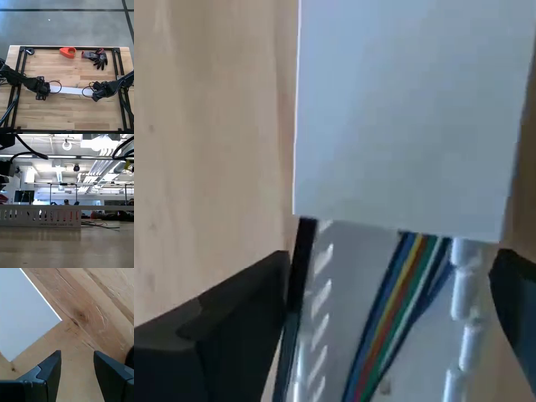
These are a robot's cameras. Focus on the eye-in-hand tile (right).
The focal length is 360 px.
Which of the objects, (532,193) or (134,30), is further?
(134,30)

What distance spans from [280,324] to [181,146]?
0.313 feet

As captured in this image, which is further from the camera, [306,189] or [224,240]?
[224,240]

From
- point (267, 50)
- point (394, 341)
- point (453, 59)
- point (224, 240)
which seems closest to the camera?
point (453, 59)

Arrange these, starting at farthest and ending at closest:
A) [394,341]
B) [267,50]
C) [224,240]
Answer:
[224,240]
[267,50]
[394,341]

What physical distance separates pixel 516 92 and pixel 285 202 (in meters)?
0.097

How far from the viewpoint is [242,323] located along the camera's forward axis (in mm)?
73

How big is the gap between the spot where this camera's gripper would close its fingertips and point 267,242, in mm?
63

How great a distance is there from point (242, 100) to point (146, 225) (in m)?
0.075

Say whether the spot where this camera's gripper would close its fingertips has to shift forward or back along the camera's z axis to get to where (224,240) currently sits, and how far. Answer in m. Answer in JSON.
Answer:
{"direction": "forward", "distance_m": 0.051}

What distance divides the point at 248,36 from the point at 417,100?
8.8 centimetres

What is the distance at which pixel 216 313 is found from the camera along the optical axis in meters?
0.068

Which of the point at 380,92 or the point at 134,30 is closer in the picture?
the point at 380,92

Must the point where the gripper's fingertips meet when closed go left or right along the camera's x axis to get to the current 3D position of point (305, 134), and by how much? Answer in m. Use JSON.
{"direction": "left", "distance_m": 0.023}

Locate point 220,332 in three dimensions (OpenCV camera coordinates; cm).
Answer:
(-2.0, 2.3, 6.5)

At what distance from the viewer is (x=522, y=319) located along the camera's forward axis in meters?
0.085

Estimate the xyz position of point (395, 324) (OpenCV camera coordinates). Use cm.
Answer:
(1.8, 3.7, 10.6)

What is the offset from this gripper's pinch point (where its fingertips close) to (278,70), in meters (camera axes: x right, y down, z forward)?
(-0.037, -0.069, 0.028)

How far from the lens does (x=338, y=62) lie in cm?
7.8

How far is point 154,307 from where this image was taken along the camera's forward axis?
17.9cm

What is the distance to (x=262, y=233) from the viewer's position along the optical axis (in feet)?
0.503

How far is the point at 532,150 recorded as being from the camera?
4.66 inches

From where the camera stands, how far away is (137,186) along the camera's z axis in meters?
0.166

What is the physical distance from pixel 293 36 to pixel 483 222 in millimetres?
96

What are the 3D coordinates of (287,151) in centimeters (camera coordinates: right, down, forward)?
(-1.8, -1.9, 14.3)

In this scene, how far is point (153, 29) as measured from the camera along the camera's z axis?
147 mm
